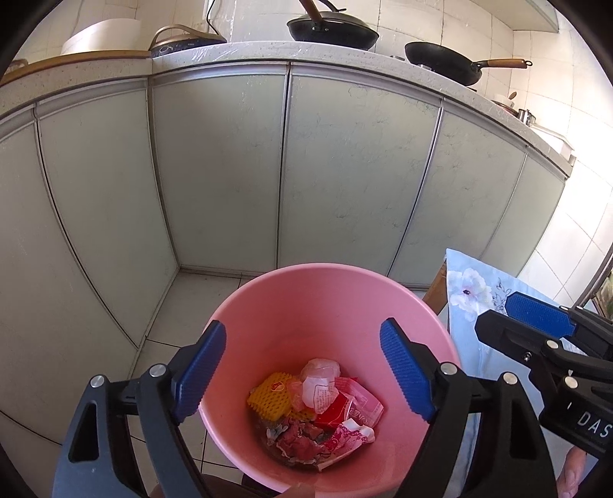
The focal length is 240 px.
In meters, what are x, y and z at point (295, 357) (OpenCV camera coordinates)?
(-0.014, 0.146, 0.333)

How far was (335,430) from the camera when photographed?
0.809 ft

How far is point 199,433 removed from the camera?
1.352ft

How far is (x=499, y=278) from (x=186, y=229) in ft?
2.71

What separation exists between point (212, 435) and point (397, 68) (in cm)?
68.4

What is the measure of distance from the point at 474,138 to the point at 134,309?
1088 mm

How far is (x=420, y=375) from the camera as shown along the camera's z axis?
7.2 centimetres

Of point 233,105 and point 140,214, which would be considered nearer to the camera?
point 233,105

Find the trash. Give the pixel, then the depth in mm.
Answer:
[314,414], 264 mm

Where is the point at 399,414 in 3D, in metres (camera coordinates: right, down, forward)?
(0.113, 0.185, 0.222)

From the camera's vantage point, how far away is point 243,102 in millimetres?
467

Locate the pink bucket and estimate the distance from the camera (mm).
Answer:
[333,303], 279 mm

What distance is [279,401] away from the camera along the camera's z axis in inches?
10.52

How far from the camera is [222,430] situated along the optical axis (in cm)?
12.1

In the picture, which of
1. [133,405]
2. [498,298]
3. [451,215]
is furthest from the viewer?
[451,215]

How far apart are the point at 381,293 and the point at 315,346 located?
13.7 cm

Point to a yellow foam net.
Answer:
(270, 395)

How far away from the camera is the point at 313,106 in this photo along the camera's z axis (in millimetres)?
479

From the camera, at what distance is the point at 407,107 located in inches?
18.19

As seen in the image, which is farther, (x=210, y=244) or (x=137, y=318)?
(x=210, y=244)
